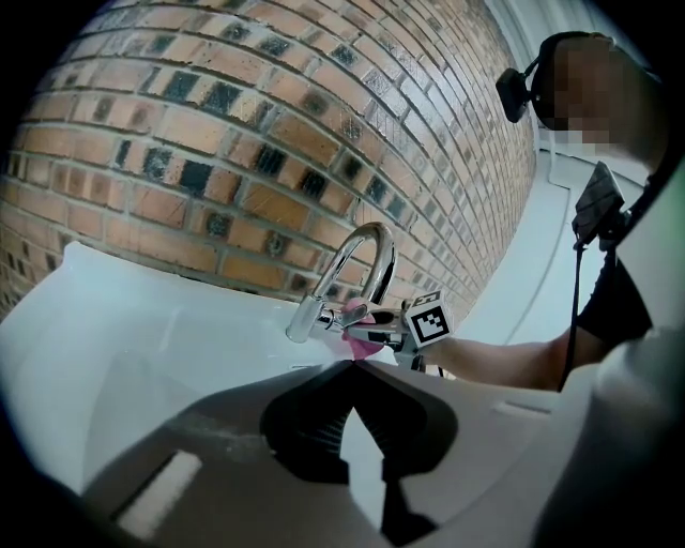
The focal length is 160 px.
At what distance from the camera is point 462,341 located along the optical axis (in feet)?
0.809

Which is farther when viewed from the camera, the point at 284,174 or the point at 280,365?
the point at 280,365

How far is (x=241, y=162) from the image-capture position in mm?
185

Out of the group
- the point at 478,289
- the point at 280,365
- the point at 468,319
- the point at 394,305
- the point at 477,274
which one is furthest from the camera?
the point at 468,319

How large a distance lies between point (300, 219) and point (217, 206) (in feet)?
0.451

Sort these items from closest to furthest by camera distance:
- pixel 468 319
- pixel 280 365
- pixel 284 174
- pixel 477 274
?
1. pixel 284 174
2. pixel 280 365
3. pixel 477 274
4. pixel 468 319

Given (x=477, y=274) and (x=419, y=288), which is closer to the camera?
(x=419, y=288)

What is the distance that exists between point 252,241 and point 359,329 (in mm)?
251

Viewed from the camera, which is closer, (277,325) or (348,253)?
(348,253)

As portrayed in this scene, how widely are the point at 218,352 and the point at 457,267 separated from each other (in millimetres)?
826

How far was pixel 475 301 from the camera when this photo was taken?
3.490ft

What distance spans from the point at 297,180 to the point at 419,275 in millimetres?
456

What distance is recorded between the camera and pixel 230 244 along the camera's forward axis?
235 mm

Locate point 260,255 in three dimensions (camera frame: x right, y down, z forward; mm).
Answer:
(-154, -39, 269)

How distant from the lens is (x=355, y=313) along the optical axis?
0.304 m

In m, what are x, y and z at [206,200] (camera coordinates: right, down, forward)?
(-0.213, -0.116, 0.187)

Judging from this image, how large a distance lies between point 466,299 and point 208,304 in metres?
1.217

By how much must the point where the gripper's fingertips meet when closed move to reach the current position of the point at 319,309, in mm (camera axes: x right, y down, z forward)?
(-57, 7, 178)

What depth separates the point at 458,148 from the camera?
333 mm

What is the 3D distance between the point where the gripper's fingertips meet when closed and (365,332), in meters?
0.193

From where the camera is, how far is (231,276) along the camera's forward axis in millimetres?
260

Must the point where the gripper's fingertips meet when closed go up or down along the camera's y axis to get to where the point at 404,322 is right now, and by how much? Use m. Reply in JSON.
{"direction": "down", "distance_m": 0.029}

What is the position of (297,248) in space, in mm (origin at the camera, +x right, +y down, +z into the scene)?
(-93, -53, 295)

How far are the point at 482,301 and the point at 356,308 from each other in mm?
1290

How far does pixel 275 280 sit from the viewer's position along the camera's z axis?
0.305 m

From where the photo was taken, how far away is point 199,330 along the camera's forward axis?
0.202m

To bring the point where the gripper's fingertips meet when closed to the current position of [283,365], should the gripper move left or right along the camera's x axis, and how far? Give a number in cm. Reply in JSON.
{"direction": "left", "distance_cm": 12.0}
